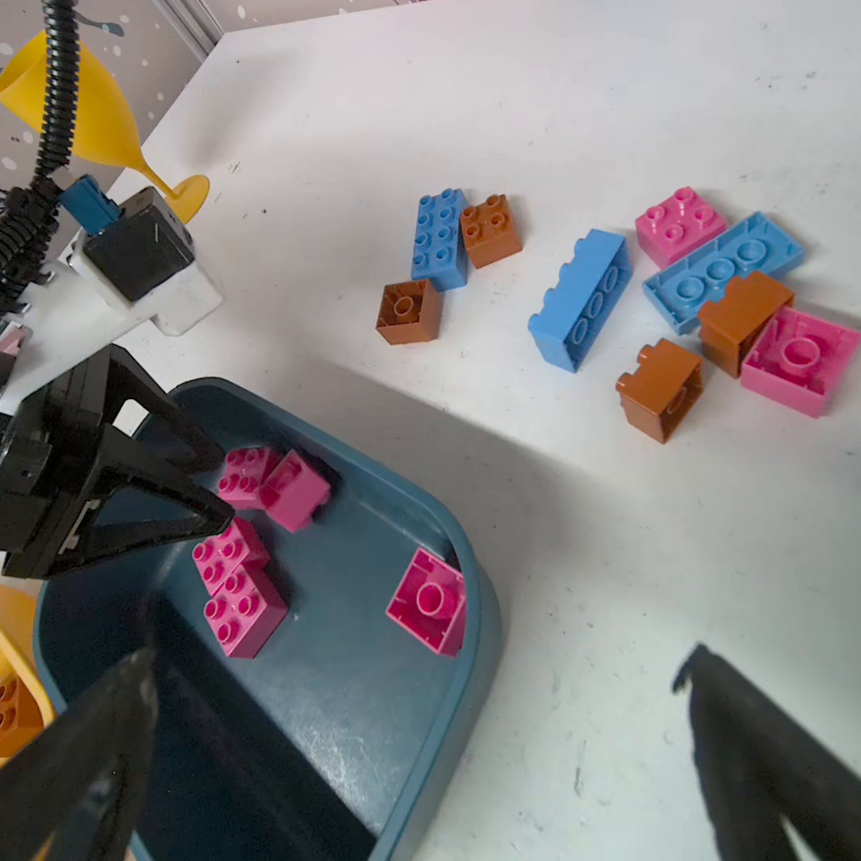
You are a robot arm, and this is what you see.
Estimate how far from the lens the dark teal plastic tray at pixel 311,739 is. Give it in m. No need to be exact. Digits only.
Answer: 0.26
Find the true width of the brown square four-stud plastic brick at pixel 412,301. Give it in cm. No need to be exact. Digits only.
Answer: 4
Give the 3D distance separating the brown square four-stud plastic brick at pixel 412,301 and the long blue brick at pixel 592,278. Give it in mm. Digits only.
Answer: 113
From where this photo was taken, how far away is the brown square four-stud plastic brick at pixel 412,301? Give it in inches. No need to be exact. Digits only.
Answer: 13
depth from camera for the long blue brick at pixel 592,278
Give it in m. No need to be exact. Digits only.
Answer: 0.27
